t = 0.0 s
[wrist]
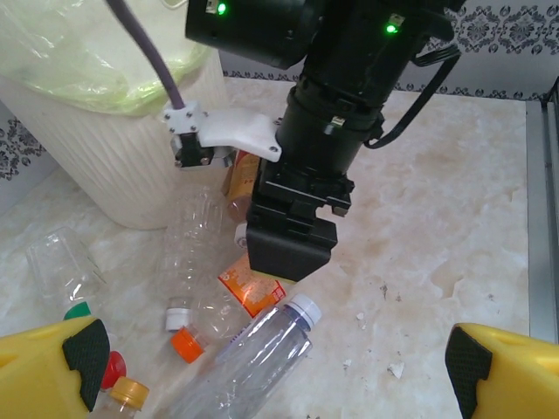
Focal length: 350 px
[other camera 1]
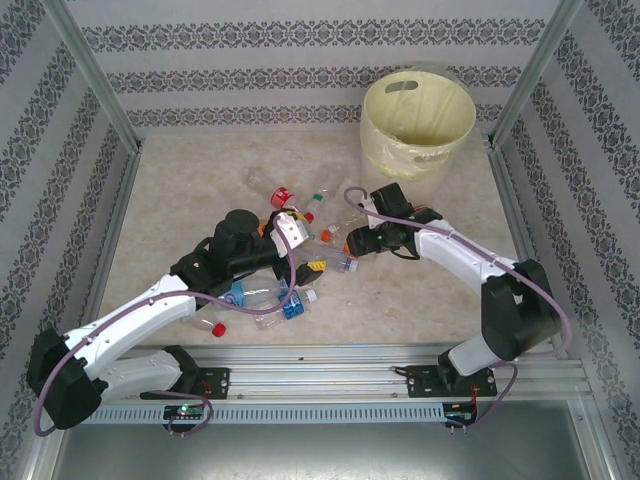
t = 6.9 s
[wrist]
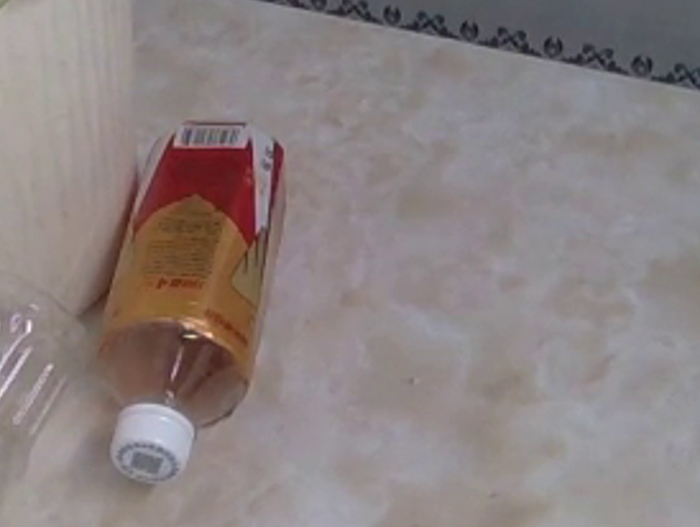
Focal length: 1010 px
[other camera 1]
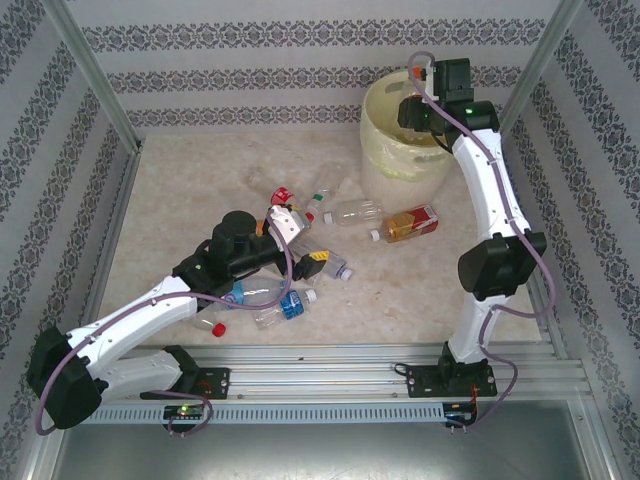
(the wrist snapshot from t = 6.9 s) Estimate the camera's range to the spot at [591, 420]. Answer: Around 17.4 in.
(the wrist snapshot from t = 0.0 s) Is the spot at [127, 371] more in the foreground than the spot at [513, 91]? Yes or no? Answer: Yes.
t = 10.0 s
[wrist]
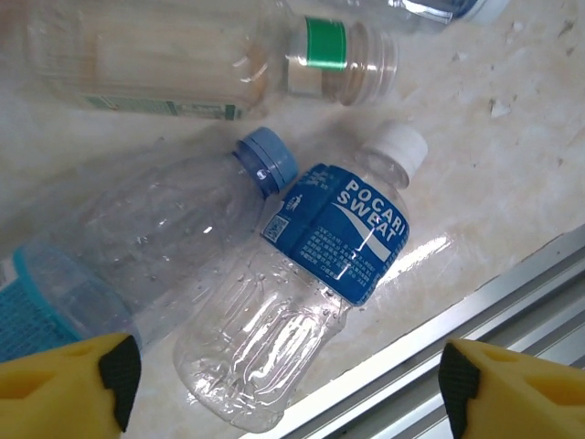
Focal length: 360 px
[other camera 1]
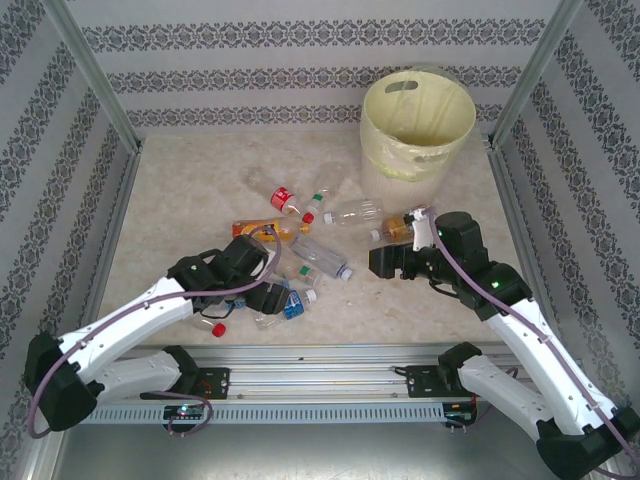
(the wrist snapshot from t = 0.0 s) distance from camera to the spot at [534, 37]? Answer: Around 20.6 in.
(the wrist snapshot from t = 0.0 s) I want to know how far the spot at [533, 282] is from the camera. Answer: Around 13.2 in.
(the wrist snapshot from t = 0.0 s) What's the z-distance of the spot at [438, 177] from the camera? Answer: Around 17.6 in.
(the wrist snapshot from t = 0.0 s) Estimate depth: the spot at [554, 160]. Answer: Around 18.0 in.
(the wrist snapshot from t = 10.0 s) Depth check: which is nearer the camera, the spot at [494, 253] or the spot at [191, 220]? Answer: The spot at [191, 220].
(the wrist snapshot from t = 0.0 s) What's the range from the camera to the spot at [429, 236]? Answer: Around 15.3 in.
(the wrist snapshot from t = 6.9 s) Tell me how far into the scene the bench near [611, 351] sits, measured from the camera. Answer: Around 18.6 in.
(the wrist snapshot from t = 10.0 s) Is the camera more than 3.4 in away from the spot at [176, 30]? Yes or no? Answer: Yes.
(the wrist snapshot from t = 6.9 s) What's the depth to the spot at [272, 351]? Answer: Around 18.3 in.
